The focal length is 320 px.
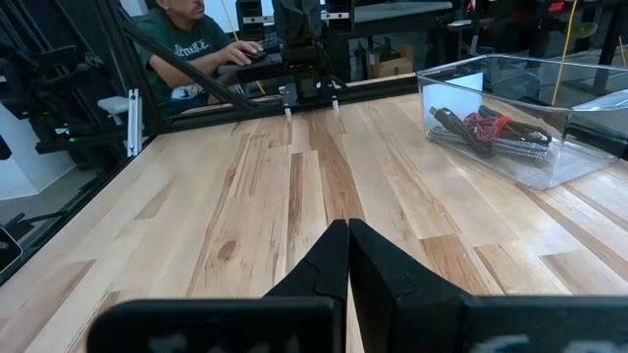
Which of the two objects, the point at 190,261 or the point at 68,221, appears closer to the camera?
the point at 190,261

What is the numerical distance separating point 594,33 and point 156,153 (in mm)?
3736

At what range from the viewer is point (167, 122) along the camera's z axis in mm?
712

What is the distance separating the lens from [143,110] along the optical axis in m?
0.685

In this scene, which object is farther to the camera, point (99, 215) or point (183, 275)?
point (99, 215)

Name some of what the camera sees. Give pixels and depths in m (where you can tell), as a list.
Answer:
- bin (505, 117): 0.356 m
- red cable (488, 124)

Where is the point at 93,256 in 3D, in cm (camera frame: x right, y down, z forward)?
(-26.3, 9.4, 36.5)

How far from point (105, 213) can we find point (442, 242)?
443mm

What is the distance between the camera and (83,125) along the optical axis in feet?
2.468

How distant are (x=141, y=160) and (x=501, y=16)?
2237 mm

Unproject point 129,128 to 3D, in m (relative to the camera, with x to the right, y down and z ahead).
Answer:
(-0.396, -0.096, 0.651)

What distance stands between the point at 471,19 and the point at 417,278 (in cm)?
243.6

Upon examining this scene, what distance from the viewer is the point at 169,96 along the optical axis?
0.747 meters

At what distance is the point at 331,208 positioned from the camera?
38.1 centimetres

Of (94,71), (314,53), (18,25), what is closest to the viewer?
(314,53)

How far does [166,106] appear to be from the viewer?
738 millimetres

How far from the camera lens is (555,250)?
280 mm

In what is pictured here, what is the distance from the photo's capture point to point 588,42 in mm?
3060
